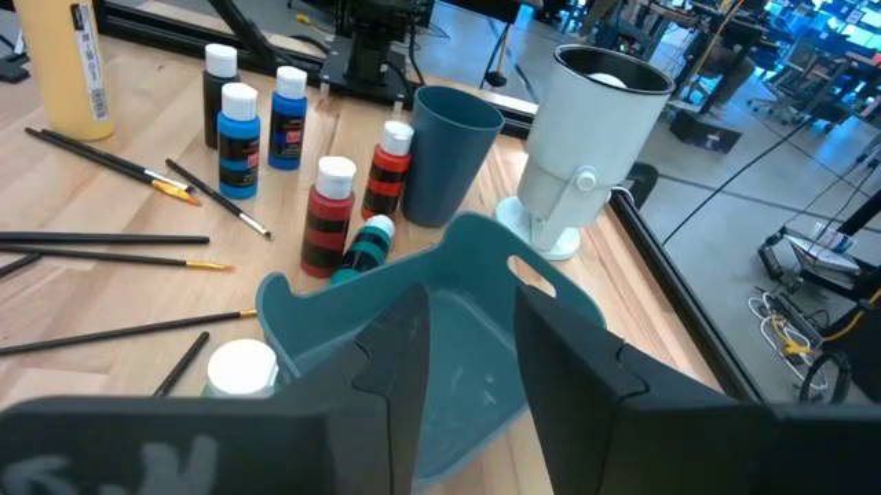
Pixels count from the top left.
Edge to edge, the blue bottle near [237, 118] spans 33 millimeters.
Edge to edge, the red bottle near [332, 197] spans 30 millimeters.
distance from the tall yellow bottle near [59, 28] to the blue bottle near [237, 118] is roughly 149 millimeters
